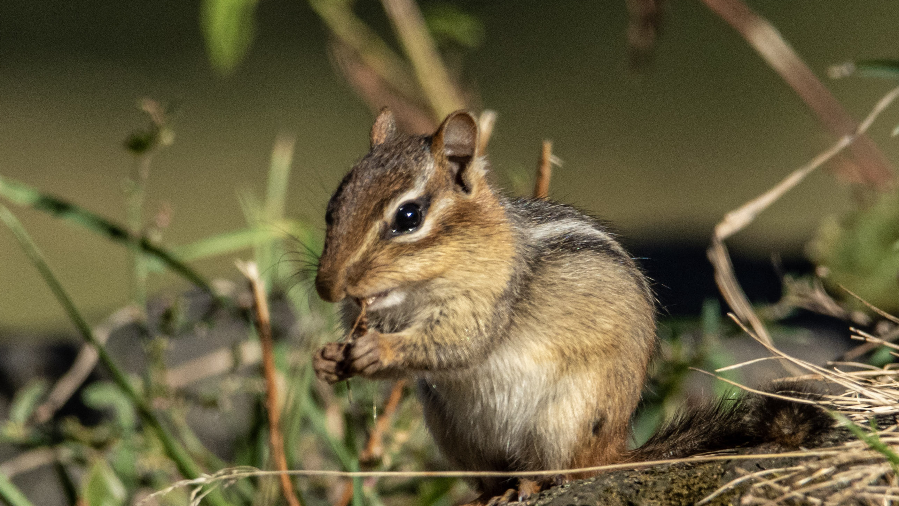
closer to camera (the chipmunk seen at (504, 316) vs the thin twig seen at (256, 472)) - The thin twig
the thin twig seen at (256, 472) real-world length - 193 millimeters
the green grass blade seen at (122, 379) depth estimate - 460 millimeters
